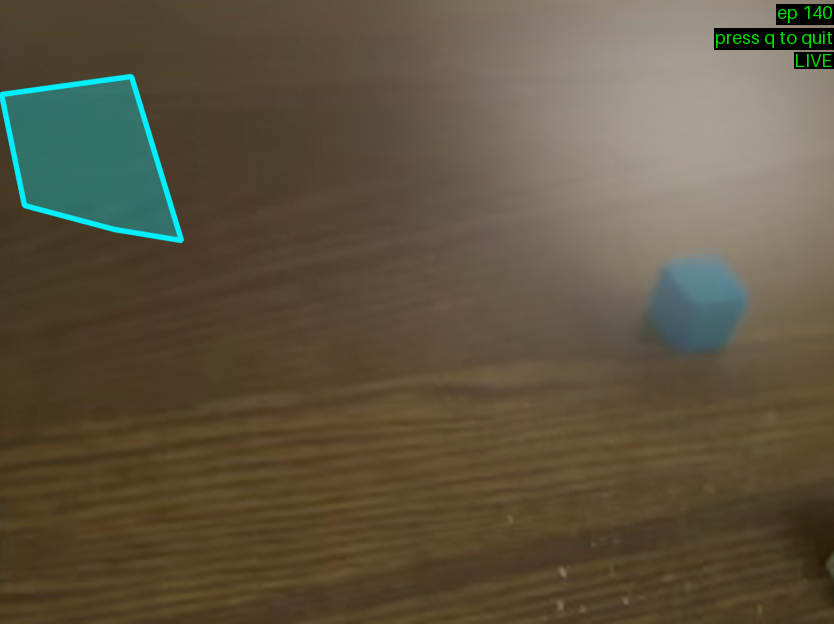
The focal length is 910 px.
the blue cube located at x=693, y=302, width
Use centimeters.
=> 3.8
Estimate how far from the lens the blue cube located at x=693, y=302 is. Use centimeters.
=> 35.4
